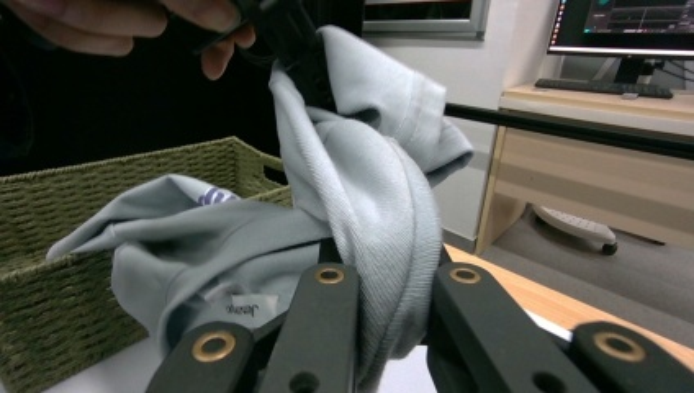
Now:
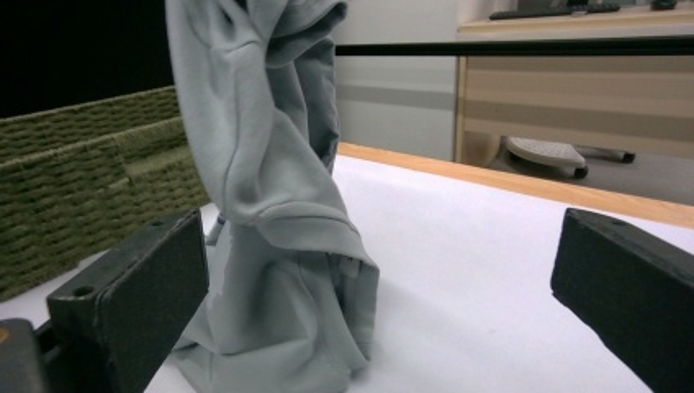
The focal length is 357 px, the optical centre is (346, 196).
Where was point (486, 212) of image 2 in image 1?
hidden
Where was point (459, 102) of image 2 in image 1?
[493, 163]
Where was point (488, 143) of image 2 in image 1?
[515, 203]
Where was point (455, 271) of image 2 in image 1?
out of view
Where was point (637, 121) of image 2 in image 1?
[681, 216]
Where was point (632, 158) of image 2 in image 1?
[664, 239]
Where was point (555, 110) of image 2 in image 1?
[593, 189]
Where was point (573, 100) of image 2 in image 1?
[614, 182]
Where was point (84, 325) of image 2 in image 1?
on the gripper
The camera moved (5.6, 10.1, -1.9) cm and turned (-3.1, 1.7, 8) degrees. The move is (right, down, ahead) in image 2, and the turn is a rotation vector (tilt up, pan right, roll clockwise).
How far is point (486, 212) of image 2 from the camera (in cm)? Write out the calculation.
Same point in image 1: hidden, so can't triangulate
Depth by eye ≈ 39.4 cm
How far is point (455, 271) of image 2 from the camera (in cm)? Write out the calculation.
Same point in image 1: out of view, so can't triangulate
Depth by eye ≈ 31.2 cm
